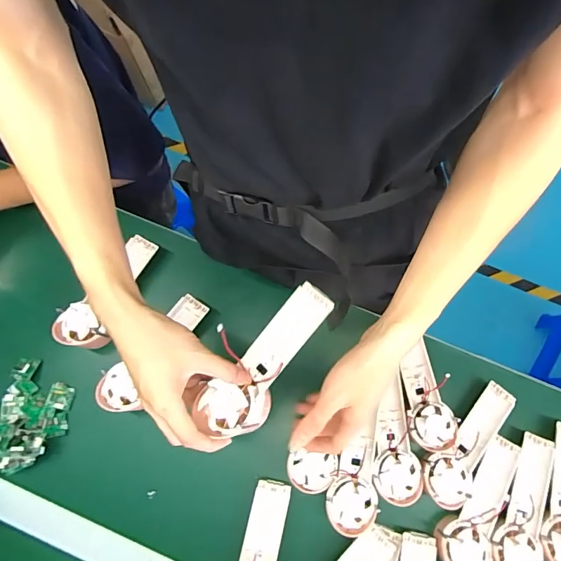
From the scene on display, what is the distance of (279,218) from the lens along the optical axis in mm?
399

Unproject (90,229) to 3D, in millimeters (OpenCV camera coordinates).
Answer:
(-155, -43, 346)

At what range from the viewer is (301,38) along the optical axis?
0.714ft

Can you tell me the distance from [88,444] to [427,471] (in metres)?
0.458

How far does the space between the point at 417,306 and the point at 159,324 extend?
22.6cm

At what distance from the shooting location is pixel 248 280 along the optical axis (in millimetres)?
660

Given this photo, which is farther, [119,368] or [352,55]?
[119,368]

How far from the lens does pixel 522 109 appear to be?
0.966 feet

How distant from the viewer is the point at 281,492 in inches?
19.53

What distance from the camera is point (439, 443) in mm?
485

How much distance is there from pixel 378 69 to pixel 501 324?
141.7cm

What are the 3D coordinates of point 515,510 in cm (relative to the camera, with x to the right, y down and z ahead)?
(30.4, 29.7, 47.7)

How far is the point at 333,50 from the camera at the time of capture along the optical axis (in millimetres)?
215

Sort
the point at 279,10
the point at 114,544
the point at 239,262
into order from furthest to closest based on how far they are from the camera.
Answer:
the point at 114,544, the point at 239,262, the point at 279,10

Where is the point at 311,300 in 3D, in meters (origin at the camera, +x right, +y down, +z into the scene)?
(0.033, 0.020, 0.395)

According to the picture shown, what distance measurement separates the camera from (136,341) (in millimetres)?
348

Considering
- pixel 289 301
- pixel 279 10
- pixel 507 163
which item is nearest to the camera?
pixel 279 10

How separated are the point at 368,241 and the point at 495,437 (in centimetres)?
33.2

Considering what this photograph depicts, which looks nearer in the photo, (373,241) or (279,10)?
(279,10)

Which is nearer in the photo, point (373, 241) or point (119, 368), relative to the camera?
point (373, 241)

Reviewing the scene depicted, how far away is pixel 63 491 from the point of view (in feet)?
1.764

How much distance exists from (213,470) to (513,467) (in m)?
0.422

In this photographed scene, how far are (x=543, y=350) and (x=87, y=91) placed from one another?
1394mm
